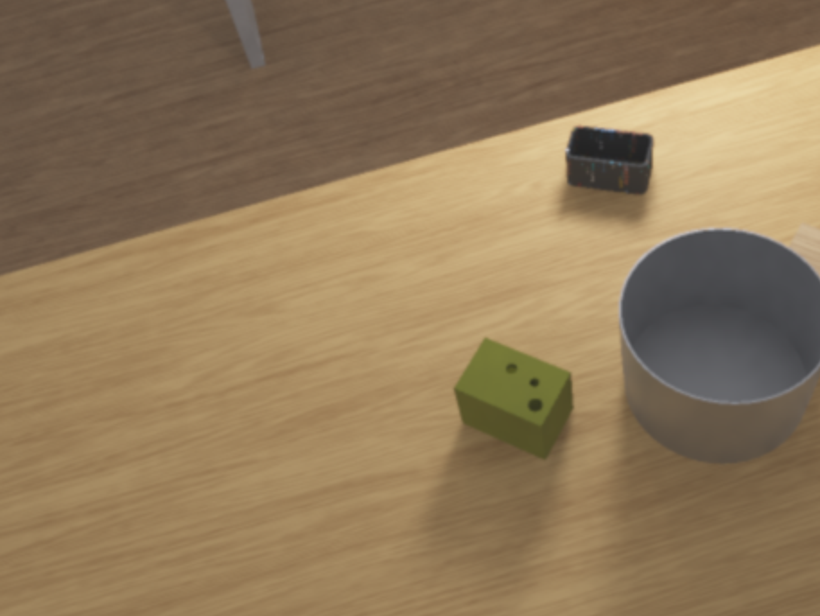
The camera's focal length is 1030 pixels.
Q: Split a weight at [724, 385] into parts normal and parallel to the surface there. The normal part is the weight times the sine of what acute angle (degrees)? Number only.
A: 90
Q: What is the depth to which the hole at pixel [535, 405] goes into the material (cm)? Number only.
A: 1
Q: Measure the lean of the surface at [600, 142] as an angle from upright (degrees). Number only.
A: 0
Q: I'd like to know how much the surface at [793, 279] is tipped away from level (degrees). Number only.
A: 88
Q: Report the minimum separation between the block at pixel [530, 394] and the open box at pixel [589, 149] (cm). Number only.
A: 23
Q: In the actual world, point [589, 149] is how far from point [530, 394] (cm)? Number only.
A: 32
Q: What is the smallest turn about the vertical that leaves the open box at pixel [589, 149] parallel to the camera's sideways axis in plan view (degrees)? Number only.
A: 17
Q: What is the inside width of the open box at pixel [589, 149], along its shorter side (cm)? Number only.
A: 4
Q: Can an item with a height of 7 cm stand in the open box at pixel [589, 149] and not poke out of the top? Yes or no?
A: no
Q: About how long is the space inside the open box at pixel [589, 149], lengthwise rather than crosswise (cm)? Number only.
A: 8
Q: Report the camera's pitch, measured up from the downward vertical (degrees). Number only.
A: 35
